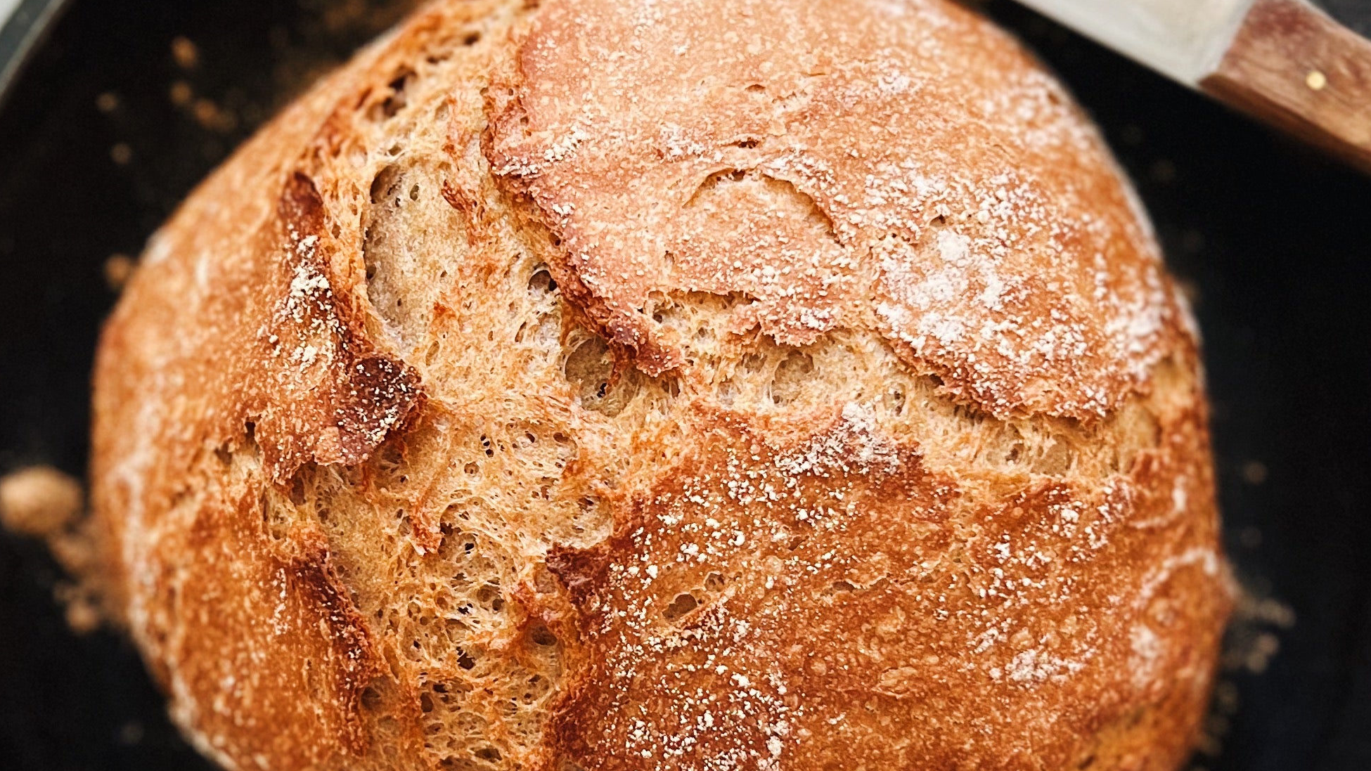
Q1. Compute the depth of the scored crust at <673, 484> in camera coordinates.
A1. 30.2 centimetres

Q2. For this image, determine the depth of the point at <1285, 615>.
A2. 40.8 centimetres

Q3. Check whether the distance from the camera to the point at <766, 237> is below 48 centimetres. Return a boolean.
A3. True

